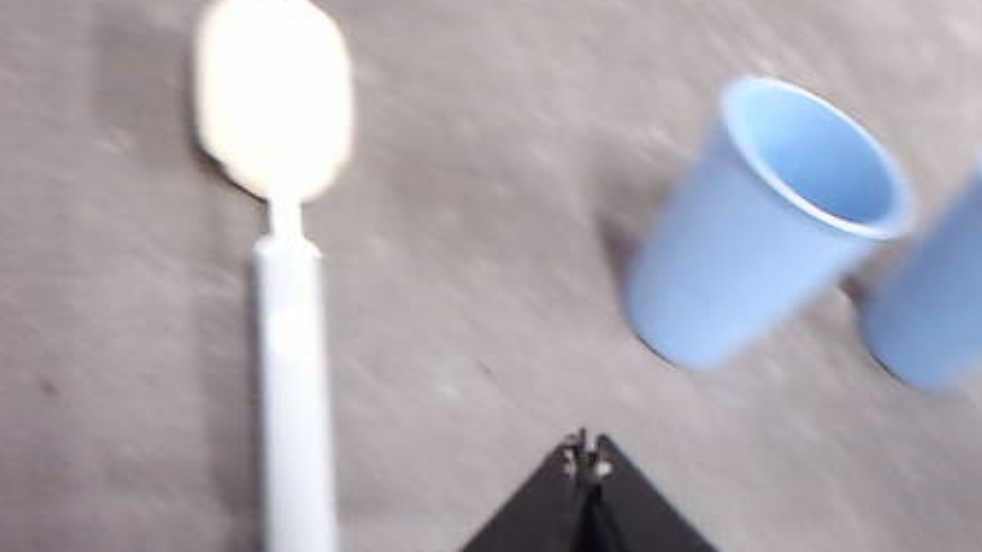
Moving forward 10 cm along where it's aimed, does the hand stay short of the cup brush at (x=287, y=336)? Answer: yes
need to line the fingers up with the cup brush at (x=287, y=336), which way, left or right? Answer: left
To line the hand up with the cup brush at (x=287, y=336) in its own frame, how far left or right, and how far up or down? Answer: left 9.8 cm, down 6.3 cm
